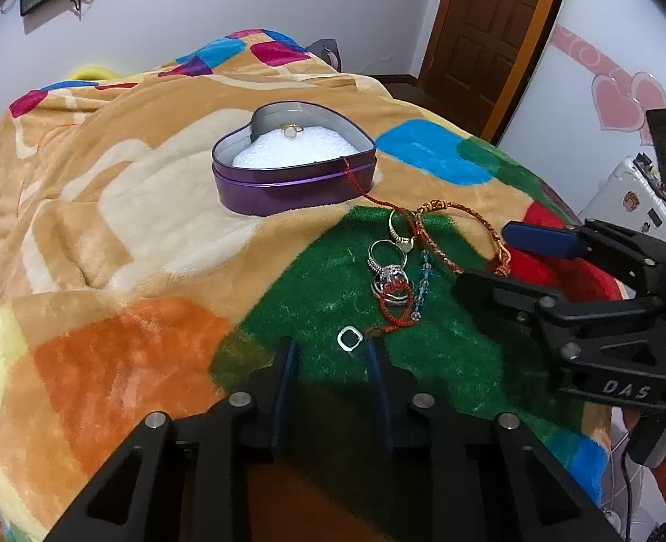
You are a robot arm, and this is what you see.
**Question:** Checking: how far is the blanket at pixel x=114, y=236 from my camera right now, in m?
**Answer:** About 0.142 metres

**Question:** Depth check: which is nearer the camera, the point at x=471, y=392 or the purple heart-shaped tin at pixel x=292, y=183?
**Answer:** The point at x=471, y=392

**Question:** For the point at x=491, y=181 and the point at x=149, y=280, which is farther from the camera?
**Answer:** The point at x=491, y=181

**Question:** Can you tell how far the point at x=276, y=418 is from the camera, in m?
**Answer:** About 0.074 metres

**Question:** please estimate depth for the point at x=339, y=451
Use m.
**Answer:** About 0.088 metres

**Question:** delta depth the point at x=307, y=116 vs the point at x=243, y=282, in m?
**Answer:** About 0.067 metres

**Question:** In the actual world, the point at x=276, y=418 is how far from the blanket at pixel x=114, y=236, in m?
**Answer:** About 0.154 metres

